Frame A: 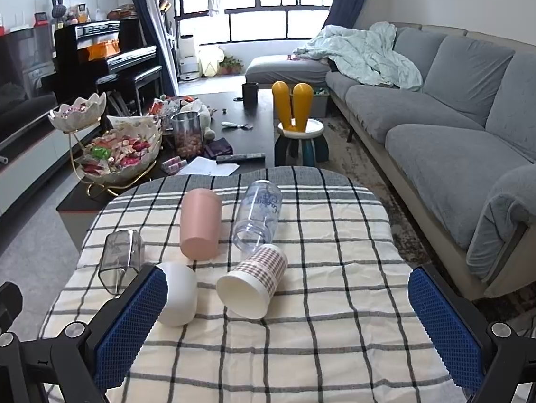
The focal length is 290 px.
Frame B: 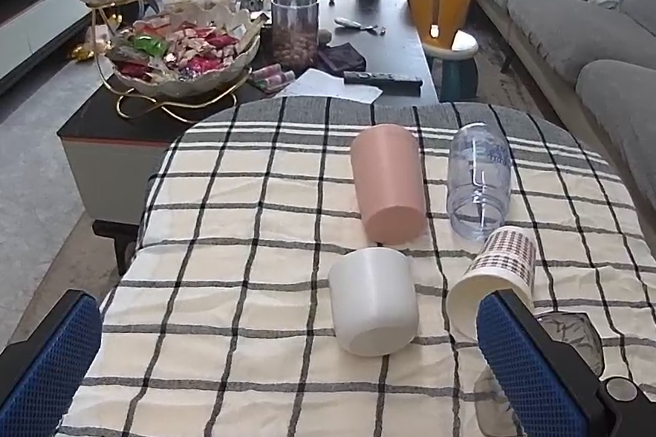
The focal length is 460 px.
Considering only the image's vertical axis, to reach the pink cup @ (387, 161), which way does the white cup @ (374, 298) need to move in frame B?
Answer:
Up.
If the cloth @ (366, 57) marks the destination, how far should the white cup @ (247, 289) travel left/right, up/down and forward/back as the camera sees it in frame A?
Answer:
Right: 67.9 cm / up: 113.3 cm / forward: 179.3 cm.
